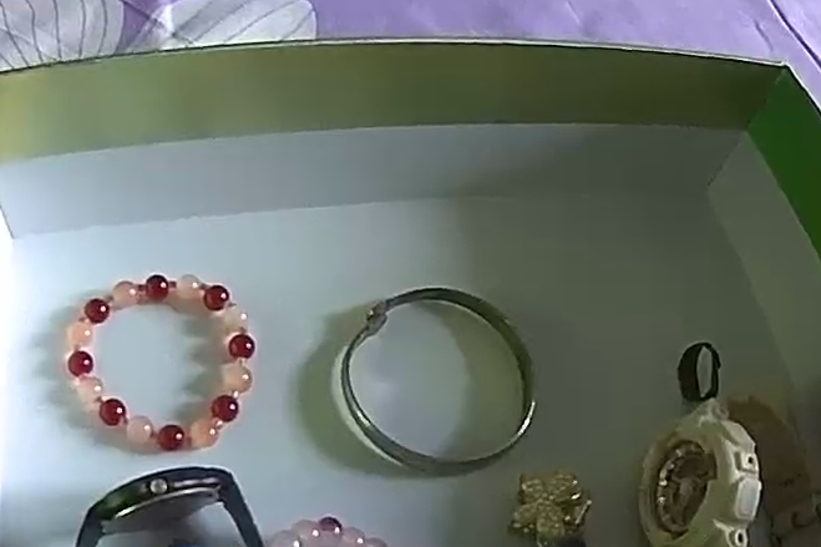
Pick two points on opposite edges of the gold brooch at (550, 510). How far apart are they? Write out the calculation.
True size ≈ 2.1 cm
Opposite edges: (543, 546), (559, 471)
Size in the image = √((559 − 543)² + (546 − 471)²) = 77 px
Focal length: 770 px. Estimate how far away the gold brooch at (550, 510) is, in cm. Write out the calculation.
Distance from the camera = focal length × true size / size in the image = 770 × 2.1 / 77 = 21.0 cm
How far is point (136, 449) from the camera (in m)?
0.21
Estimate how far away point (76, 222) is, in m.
0.24
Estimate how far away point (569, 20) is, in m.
0.34
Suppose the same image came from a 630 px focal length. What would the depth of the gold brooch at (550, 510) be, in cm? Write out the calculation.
Distance from the camera = focal length × true size / size in the image = 630 × 2.1 / 77 = 17.2 cm
